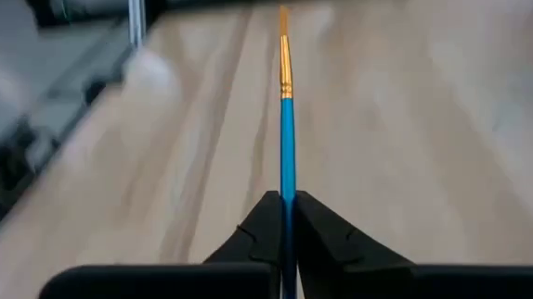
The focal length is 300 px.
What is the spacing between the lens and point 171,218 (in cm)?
24.0

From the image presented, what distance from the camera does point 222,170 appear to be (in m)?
0.270

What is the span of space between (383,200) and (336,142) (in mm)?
70

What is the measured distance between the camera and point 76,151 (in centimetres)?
31.9

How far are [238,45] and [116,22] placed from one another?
1.056ft

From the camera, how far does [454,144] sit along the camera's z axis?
25.7 centimetres

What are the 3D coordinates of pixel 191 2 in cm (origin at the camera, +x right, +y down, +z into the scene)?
(-14.6, -28.3, 57.2)

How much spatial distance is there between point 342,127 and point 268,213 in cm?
22.1

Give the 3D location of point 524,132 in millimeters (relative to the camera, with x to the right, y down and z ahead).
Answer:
(214, -15, 256)

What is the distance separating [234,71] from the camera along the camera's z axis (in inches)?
15.43

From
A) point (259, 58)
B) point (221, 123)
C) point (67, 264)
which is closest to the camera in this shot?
point (67, 264)

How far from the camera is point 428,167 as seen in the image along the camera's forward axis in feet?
0.796

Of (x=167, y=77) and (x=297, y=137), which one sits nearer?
(x=297, y=137)

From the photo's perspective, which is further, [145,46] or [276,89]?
[145,46]

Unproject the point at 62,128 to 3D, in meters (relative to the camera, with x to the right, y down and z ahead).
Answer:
(-0.247, -0.025, 0.353)

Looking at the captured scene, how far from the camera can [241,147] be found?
0.944ft

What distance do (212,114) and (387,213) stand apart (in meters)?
0.205

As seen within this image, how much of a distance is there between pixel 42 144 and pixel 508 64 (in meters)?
0.513

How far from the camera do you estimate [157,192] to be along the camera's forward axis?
0.262 m

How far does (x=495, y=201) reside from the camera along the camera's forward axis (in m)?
0.215

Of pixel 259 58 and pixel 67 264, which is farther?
pixel 259 58

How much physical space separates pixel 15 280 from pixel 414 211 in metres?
0.301

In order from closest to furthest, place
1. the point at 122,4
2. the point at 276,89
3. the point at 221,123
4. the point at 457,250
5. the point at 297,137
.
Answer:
the point at 457,250 < the point at 297,137 < the point at 221,123 < the point at 276,89 < the point at 122,4
